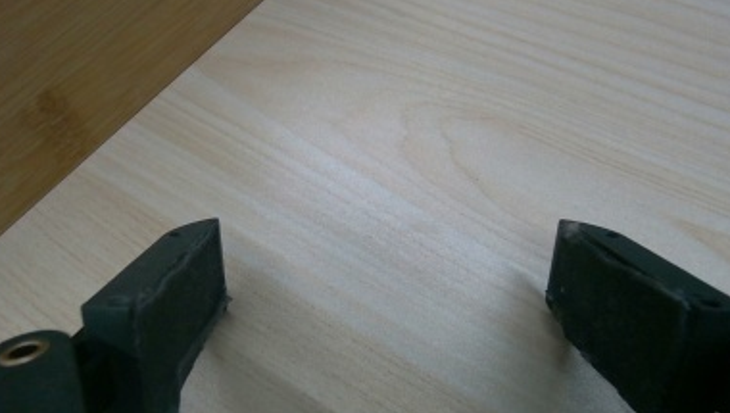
Question: Report the depth value at the box wall located at x=50, y=91. Use metres.
Answer: approx. 0.103 meters

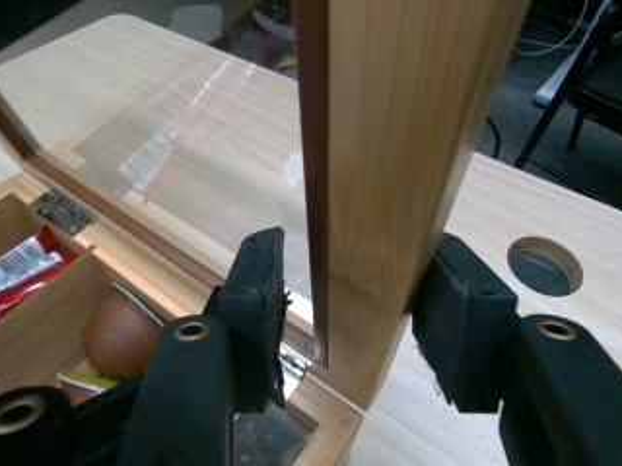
Question: Report the depth value at the lid located at x=405, y=146. Use metres.
Answer: approx. 0.057 meters

